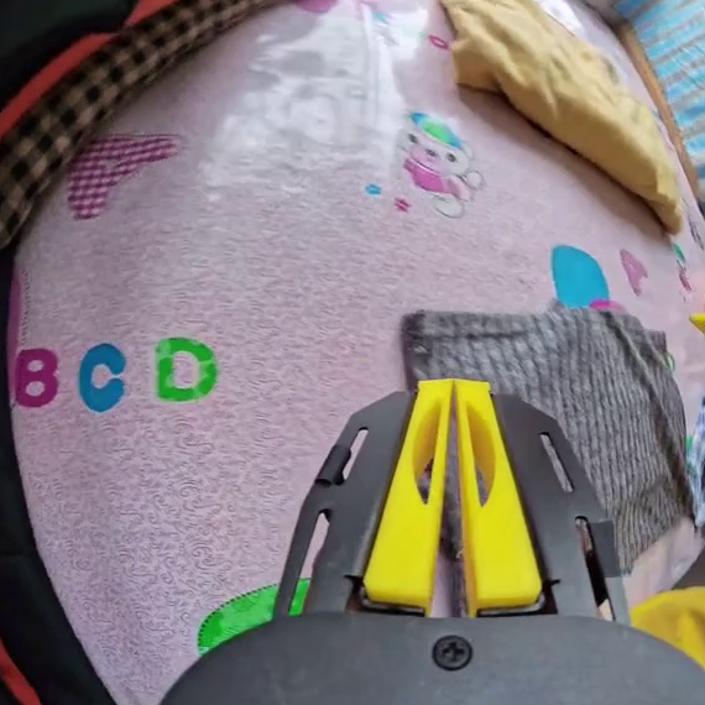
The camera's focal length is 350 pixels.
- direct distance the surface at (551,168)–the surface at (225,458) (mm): 475
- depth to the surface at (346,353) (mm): 236
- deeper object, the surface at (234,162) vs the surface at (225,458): surface at (234,162)
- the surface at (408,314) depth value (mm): 255
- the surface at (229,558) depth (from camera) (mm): 180
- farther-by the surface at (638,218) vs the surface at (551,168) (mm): 76
